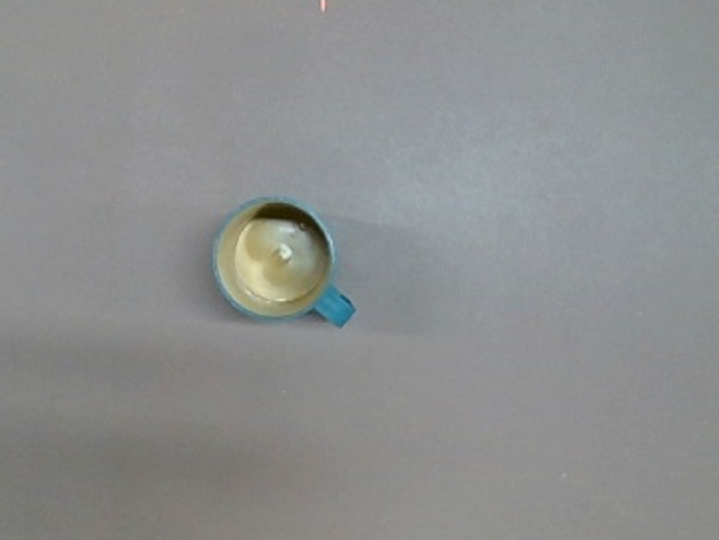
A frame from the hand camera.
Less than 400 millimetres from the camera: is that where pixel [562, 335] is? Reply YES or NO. NO
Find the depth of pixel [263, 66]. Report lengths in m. The depth is 0.596 metres.
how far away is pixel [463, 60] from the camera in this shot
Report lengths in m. Estimated at 0.601 metres.
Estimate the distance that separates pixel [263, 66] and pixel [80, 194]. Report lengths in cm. About 17.3 centimetres apart.
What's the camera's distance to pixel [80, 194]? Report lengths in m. Close to 0.594 metres.
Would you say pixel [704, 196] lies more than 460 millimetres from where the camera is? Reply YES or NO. YES
